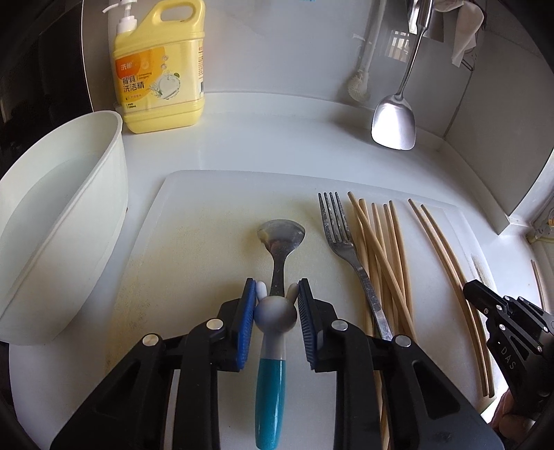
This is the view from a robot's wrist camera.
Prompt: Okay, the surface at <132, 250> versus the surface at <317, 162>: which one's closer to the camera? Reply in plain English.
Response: That's the surface at <132, 250>.

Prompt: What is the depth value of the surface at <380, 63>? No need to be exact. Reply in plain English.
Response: Approximately 257mm.

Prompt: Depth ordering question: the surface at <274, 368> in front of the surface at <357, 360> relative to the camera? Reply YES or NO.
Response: NO

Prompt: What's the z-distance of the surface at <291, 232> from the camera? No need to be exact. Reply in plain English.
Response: Maybe 154mm.

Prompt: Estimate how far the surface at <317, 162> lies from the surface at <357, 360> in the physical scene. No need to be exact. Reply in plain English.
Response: Roughly 230mm in a straight line.

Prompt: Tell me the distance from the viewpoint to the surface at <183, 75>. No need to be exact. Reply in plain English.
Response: The depth is 211mm.

